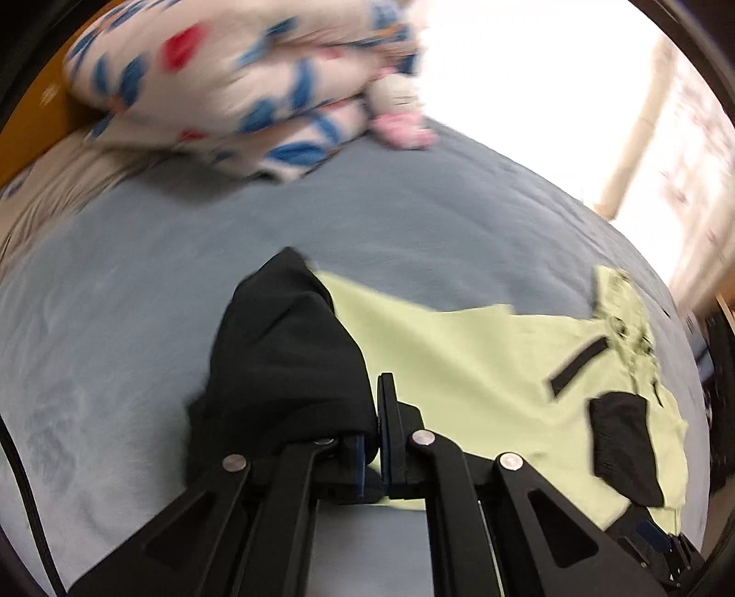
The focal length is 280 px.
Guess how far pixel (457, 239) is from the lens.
around 36.9 cm
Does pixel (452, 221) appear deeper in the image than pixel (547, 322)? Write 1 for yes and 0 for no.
1
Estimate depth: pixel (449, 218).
around 39.7 cm
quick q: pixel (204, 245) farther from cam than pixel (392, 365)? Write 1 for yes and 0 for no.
1
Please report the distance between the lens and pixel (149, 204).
around 28.6 cm
